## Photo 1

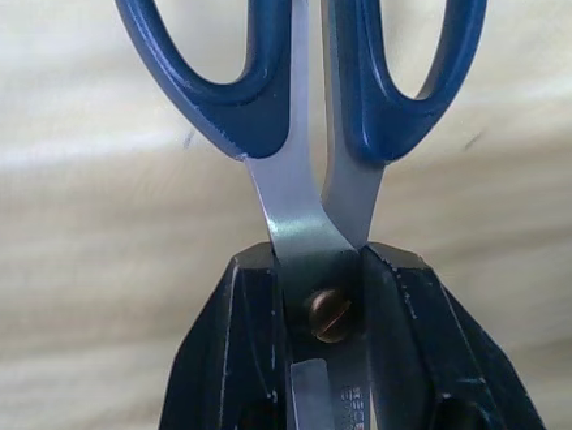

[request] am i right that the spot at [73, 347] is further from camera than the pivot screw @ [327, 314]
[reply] Yep.
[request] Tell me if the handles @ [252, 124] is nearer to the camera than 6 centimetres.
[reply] Nope.
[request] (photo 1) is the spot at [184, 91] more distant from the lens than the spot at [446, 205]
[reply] Nope.
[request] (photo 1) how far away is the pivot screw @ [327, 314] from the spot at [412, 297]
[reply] Approximately 2.1 centimetres.
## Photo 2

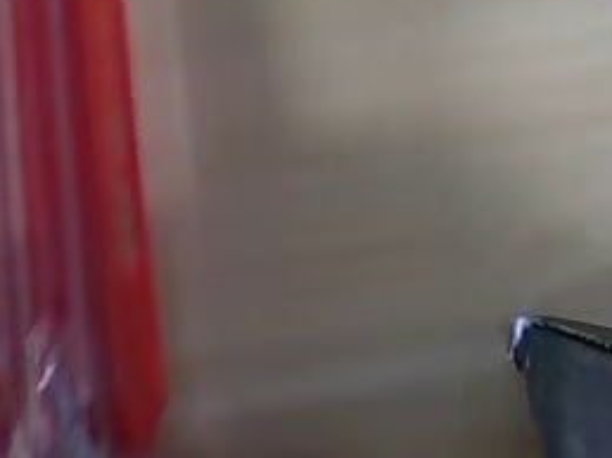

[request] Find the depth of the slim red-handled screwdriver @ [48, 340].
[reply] Approximately 9.5 centimetres.
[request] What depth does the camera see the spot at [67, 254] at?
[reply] Approximately 9.8 centimetres.
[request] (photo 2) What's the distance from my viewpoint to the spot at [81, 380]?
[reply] Approximately 9.5 centimetres.
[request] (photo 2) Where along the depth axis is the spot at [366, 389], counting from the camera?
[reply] Approximately 11.2 centimetres.
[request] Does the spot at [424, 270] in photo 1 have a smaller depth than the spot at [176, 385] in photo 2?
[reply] Yep.
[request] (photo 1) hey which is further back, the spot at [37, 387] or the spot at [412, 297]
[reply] The spot at [37, 387].
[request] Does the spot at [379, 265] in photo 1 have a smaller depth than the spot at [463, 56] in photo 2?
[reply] Yep.
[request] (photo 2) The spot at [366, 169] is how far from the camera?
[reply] Approximately 12.0 centimetres.
